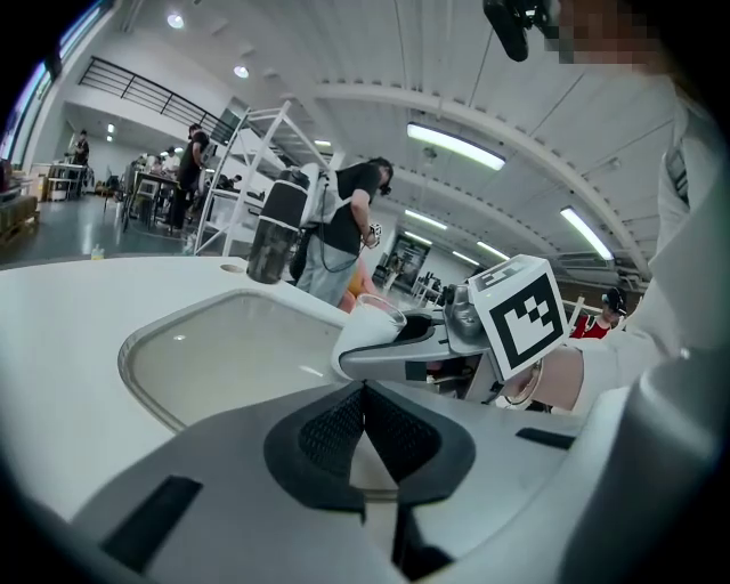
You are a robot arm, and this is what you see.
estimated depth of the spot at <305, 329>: 25.9cm.
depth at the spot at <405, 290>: 453.1cm.
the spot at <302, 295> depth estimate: 38.9cm.
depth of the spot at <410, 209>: 420.3cm.
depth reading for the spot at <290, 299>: 33.8cm.
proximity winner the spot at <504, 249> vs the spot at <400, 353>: The spot at <400, 353>.
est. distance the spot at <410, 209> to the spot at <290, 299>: 465.2cm.
